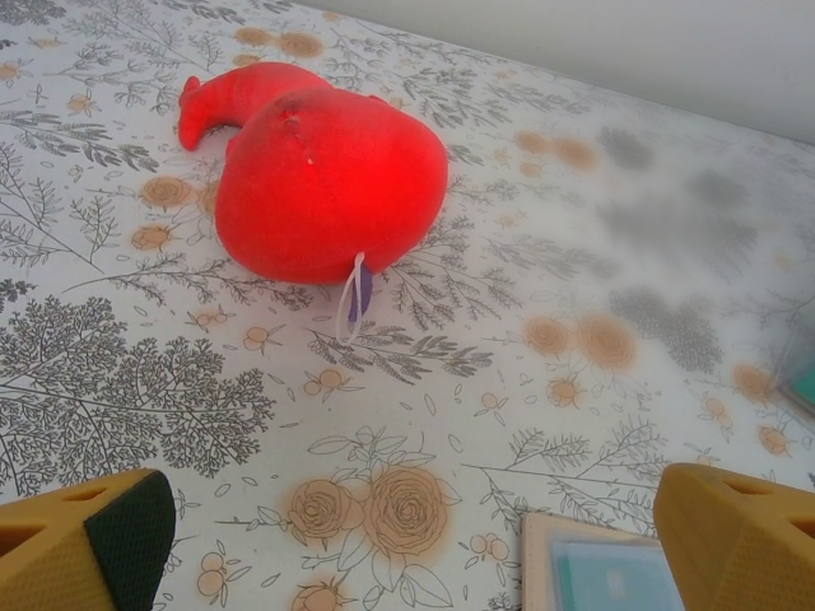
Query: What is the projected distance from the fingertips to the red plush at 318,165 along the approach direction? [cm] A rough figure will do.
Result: 16 cm
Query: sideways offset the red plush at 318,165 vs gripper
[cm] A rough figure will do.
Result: 4 cm left
